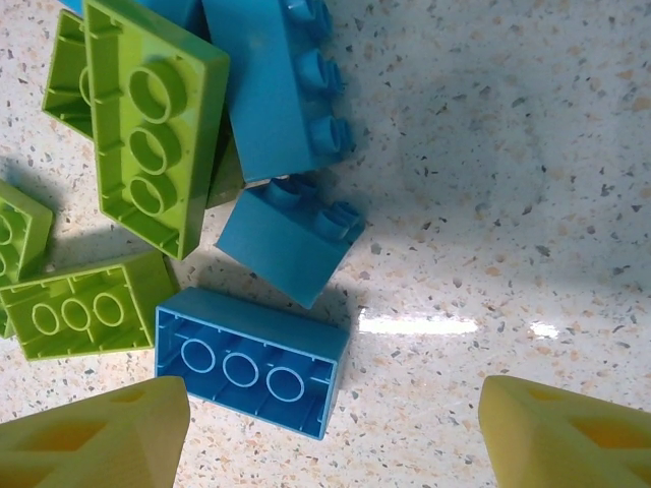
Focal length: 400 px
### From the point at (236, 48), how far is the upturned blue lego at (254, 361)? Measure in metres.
About 0.091 m

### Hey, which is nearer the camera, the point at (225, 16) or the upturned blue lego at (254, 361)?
The point at (225, 16)

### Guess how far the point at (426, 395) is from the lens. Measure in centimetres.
About 14.1 cm

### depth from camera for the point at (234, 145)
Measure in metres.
About 0.111 m

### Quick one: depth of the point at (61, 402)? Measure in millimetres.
About 195 mm

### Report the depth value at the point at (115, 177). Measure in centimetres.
About 12.0 cm

